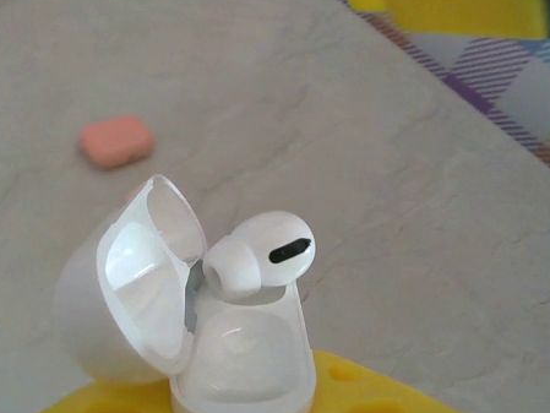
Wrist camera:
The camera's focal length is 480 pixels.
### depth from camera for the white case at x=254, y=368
3 in

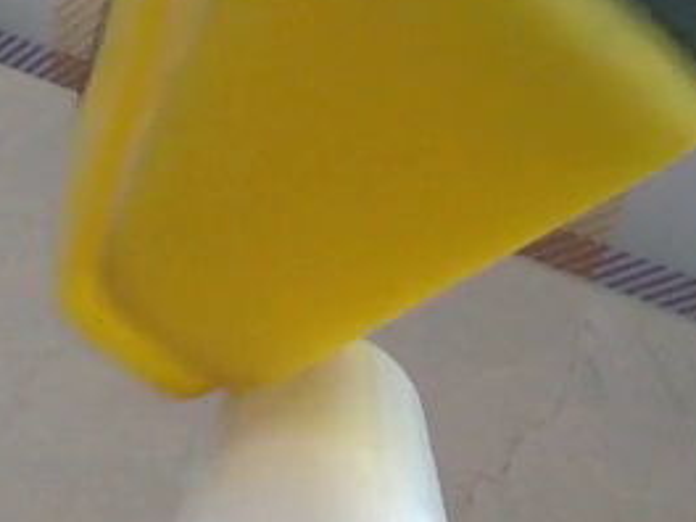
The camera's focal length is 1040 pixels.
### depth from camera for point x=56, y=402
18 in

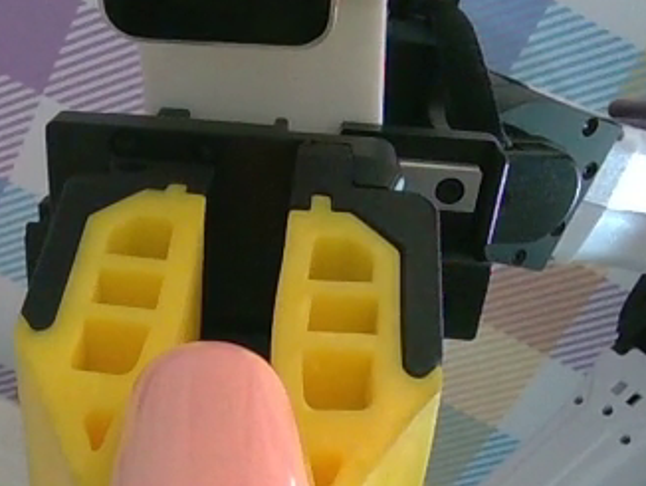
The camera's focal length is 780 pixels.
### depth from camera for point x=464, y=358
30 in

